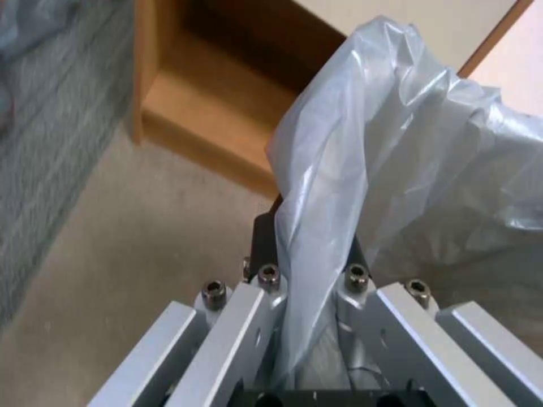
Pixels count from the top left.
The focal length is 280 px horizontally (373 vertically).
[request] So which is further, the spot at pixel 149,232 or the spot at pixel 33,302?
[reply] the spot at pixel 149,232
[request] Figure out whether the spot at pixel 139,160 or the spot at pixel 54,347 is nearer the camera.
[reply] the spot at pixel 54,347
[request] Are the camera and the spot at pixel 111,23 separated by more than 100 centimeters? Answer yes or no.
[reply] no
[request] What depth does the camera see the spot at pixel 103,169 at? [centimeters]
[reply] about 43.1 centimeters
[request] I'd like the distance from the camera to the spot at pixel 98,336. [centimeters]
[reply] about 34.2 centimeters
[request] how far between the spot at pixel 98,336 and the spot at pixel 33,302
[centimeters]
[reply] about 8.1 centimeters
